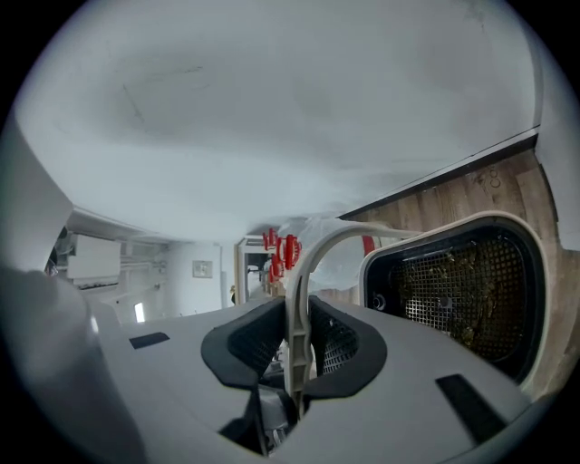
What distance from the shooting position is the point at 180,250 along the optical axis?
2.60m

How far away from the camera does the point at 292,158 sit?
321mm

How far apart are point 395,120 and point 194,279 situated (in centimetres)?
375.7

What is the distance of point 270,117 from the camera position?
20.3 cm

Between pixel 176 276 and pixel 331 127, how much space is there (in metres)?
3.83

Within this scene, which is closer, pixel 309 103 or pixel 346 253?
pixel 309 103

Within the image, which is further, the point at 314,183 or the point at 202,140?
the point at 314,183

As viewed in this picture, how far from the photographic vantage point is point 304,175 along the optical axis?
401 mm

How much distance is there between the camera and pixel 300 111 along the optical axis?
0.630 feet

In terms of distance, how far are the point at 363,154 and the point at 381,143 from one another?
0.05 m

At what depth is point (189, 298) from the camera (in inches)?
99.20

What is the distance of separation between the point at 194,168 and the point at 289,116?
0.985ft

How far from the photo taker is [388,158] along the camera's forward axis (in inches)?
11.71

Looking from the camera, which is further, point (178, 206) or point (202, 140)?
point (178, 206)

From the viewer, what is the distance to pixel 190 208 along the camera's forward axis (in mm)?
621

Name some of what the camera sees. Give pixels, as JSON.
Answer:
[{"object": "bin", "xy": [462, 281]}]

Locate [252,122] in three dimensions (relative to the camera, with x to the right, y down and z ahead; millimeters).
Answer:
(-79, -199, 211)

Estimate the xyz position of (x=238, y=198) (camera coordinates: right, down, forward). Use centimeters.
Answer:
(-23.4, -13.1, 53.7)
